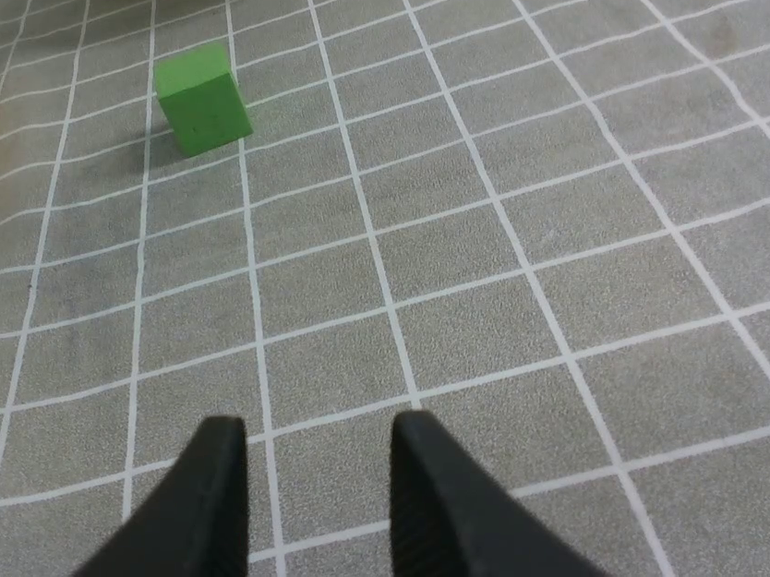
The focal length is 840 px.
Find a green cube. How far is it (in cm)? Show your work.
Pixel: (199, 98)
Endpoints: (183, 53), (218, 146)
Size in the image = √((218 - 183)² + (146 - 53)²) = 99 px
Actual size ≈ 4.6 cm
Distance = focal length · actual size / size in the image = 840 · 4.6 / 99 = 39.0 cm
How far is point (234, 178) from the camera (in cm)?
36.9
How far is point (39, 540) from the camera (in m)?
0.26
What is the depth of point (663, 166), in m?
0.29
